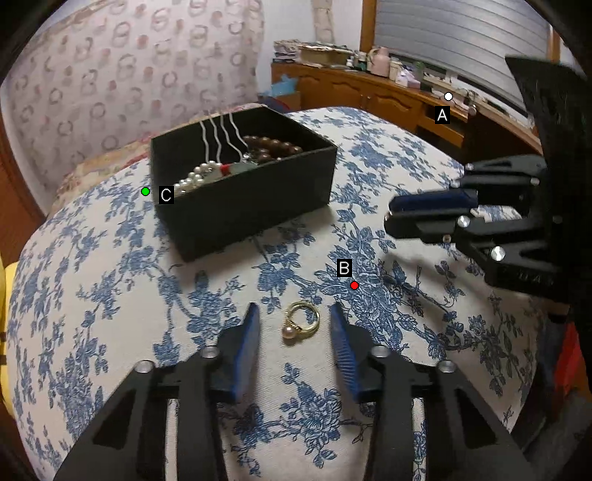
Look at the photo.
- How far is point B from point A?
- 1658 millimetres
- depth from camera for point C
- 209 millimetres
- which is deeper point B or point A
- point A
